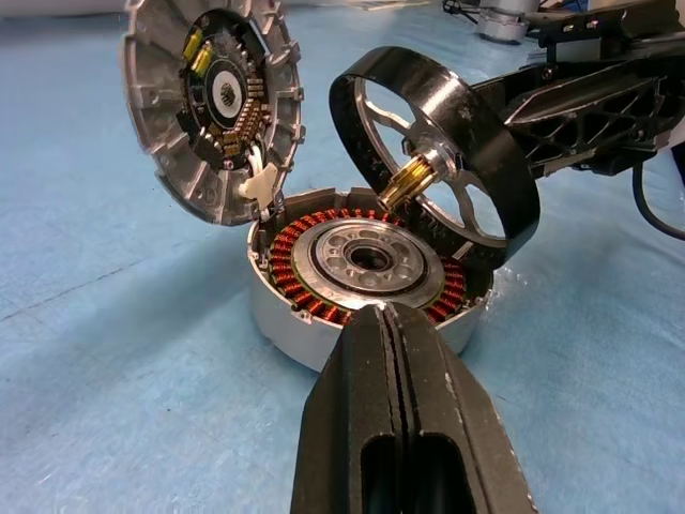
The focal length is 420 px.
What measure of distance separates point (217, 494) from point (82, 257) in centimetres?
12.0

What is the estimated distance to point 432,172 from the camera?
0.159m

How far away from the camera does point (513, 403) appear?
0.157 m

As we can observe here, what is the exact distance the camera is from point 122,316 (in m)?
0.160

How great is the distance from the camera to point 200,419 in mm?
134

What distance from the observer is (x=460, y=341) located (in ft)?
0.503

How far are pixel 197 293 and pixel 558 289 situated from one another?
176 mm

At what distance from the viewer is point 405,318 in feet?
0.283

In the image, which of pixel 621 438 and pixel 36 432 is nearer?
pixel 36 432

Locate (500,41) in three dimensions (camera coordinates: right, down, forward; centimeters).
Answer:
(27.4, -38.8, 73.6)

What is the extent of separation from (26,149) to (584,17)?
11.17 inches

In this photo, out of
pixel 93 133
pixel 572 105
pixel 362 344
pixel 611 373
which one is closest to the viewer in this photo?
pixel 362 344

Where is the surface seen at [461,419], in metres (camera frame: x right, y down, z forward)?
(0.018, 0.024, 0.065)

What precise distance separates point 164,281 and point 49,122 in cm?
17.2

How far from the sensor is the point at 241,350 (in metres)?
0.157

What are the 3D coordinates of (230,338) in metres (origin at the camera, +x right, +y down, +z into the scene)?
(-0.043, 0.029, 0.160)

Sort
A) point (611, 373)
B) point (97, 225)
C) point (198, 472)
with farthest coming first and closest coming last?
point (97, 225)
point (611, 373)
point (198, 472)

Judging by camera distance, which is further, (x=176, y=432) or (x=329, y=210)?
(x=329, y=210)

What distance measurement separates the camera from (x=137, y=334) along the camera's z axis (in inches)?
6.08

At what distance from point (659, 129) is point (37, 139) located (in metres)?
0.315

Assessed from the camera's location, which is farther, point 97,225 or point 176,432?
point 97,225

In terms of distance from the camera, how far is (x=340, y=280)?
15.2cm

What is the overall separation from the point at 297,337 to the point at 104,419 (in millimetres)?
63
